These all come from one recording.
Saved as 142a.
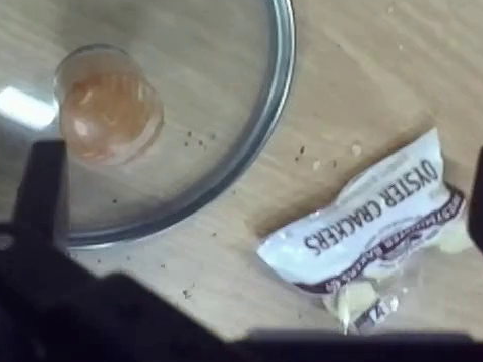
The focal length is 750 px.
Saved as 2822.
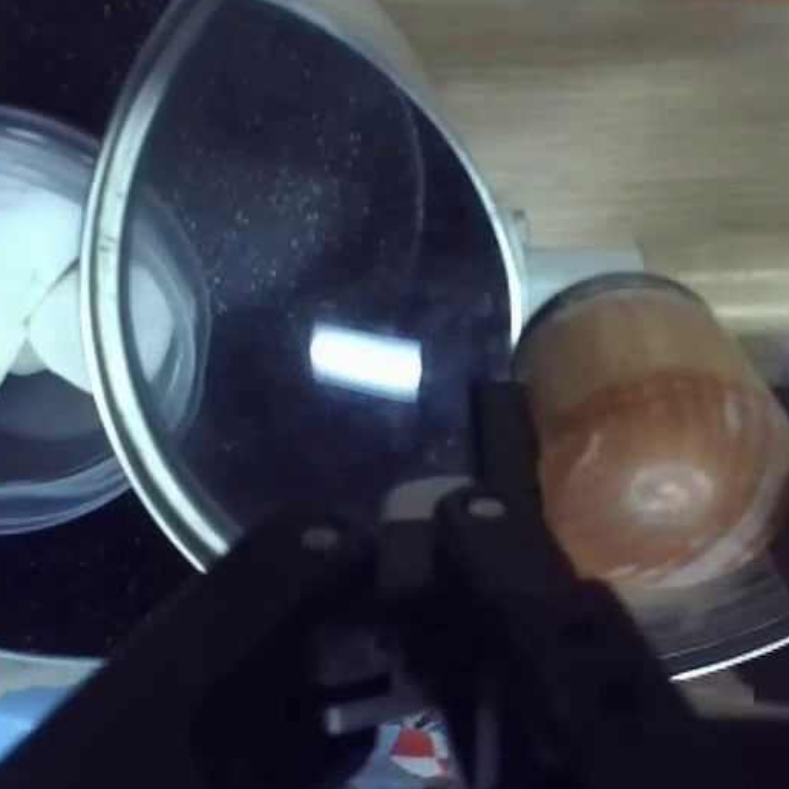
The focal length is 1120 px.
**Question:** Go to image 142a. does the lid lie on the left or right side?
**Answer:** left

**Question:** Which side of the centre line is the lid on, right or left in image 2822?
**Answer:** right

